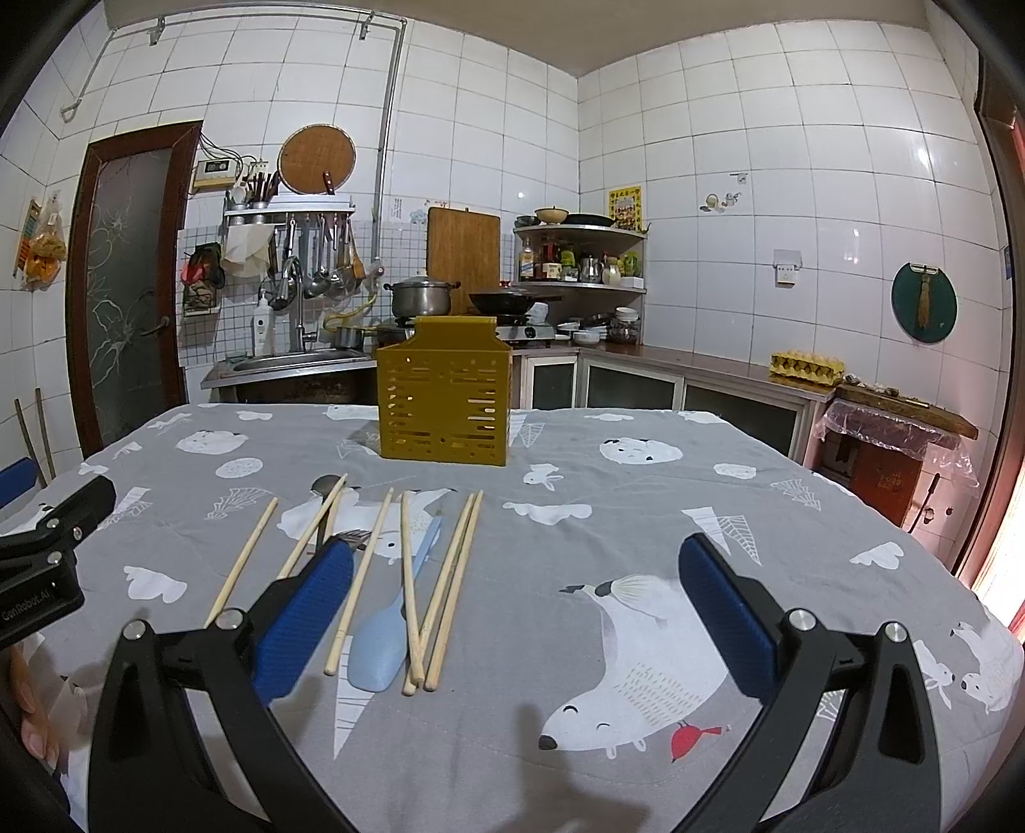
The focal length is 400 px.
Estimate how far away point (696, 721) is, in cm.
13.5
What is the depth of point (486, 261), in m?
2.00
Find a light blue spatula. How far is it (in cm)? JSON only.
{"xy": [378, 649], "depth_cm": 18.1}
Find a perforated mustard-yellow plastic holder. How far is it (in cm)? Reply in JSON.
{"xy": [442, 383], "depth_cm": 43.1}
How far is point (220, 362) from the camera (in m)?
1.26
